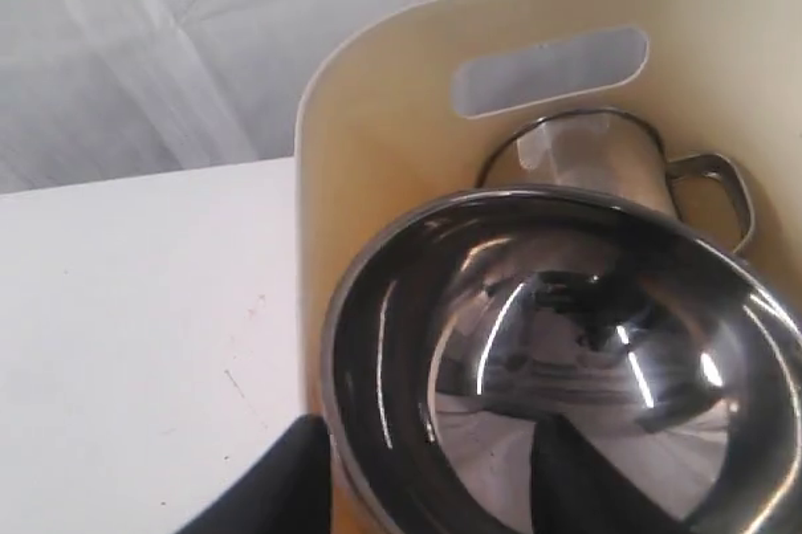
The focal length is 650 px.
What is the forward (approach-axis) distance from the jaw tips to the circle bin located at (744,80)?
15.2cm
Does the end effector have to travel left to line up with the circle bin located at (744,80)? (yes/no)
No
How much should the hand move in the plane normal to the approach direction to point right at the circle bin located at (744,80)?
Right by 11.6cm, up by 5.9cm
